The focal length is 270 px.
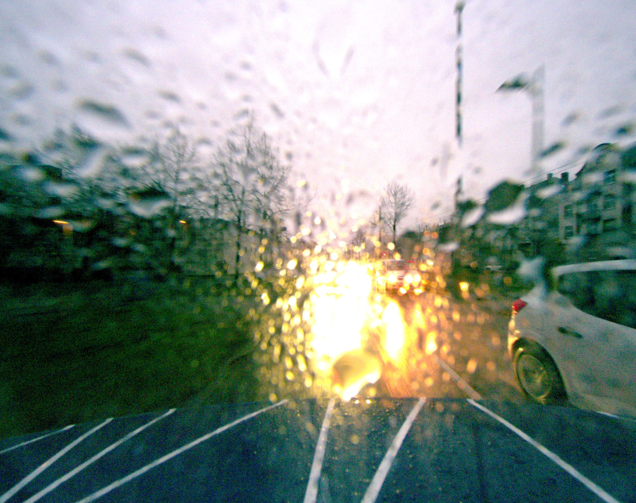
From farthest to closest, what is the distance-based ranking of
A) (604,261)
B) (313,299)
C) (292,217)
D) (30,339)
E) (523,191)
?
(523,191)
(604,261)
(292,217)
(313,299)
(30,339)

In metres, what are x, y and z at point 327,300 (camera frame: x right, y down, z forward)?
(0.57, 2.64, 14.26)

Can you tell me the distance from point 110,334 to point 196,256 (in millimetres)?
25900

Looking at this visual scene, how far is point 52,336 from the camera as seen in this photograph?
5.93 m

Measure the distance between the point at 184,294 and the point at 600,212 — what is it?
52.2 m

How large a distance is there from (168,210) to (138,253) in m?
13.1

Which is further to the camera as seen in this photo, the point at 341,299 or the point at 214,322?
the point at 341,299

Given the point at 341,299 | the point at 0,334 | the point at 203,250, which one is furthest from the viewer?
the point at 203,250

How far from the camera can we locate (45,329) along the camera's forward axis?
20.9ft

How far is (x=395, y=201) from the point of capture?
25.5 m

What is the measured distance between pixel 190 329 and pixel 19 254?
3937cm

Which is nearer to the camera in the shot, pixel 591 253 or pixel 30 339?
pixel 30 339

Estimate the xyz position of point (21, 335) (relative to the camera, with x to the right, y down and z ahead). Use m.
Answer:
(-6.17, 1.77, 5.88)

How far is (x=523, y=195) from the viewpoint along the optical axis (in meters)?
57.5

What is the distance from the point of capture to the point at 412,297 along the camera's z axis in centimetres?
1209

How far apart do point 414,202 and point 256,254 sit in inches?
1013

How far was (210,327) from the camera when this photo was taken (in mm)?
6903

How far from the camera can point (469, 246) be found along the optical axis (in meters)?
73.9

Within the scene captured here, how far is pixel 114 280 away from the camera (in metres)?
21.2

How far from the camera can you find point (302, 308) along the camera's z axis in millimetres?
9620

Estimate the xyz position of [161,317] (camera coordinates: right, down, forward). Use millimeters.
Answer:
(-4443, 1893, 7828)

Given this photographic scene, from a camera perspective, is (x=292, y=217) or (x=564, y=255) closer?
(x=292, y=217)

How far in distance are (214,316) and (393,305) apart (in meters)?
7.93
